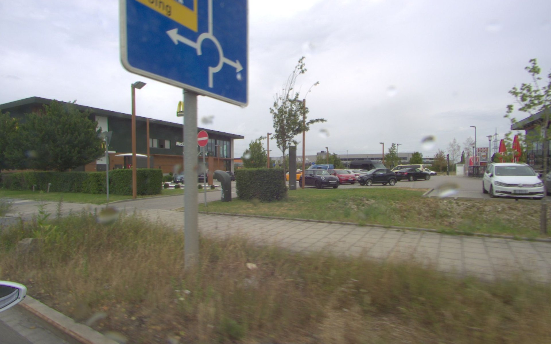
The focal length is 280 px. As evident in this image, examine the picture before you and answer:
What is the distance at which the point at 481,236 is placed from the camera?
570cm

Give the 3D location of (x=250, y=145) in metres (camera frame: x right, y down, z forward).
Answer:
(-3.26, -3.88, 35.72)

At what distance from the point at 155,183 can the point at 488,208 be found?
17048 mm

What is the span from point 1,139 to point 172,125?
24.9 meters

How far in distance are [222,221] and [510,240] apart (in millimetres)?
6611

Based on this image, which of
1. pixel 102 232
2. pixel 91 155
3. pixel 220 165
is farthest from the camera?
pixel 220 165

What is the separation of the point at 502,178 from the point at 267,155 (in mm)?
25959

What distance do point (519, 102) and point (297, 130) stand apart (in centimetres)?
741

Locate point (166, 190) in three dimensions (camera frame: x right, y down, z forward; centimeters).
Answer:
(-806, 91, 2081)

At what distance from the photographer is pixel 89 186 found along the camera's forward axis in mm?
18864

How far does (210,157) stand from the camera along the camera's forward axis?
90.5ft

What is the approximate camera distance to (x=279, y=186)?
12.6 metres

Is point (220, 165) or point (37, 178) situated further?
point (220, 165)

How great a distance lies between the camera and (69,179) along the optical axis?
19.5 m

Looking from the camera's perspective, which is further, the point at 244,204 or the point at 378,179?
the point at 378,179

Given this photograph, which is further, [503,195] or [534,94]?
[503,195]

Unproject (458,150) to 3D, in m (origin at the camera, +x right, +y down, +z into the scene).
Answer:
(49.33, -6.87, 76.20)

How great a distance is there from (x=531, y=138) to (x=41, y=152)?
83.2 feet

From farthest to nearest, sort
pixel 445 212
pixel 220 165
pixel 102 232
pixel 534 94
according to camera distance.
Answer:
pixel 220 165
pixel 445 212
pixel 534 94
pixel 102 232

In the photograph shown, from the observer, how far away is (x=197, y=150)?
4.54m

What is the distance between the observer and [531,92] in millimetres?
8165

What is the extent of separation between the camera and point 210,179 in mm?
27497

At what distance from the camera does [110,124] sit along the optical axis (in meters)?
39.5
